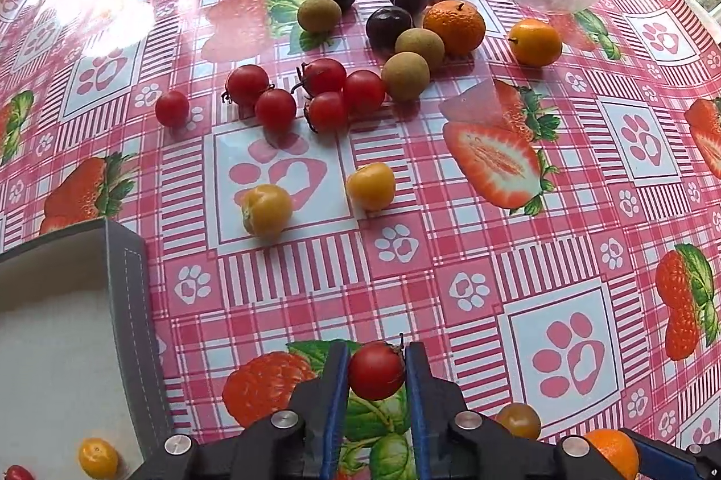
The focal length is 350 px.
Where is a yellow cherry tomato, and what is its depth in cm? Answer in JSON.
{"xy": [265, 206], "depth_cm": 14.0}
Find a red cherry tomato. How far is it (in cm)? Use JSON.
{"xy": [375, 367], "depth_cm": 11.3}
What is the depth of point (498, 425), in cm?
7.5
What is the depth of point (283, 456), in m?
0.070
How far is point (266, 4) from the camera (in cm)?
18.7
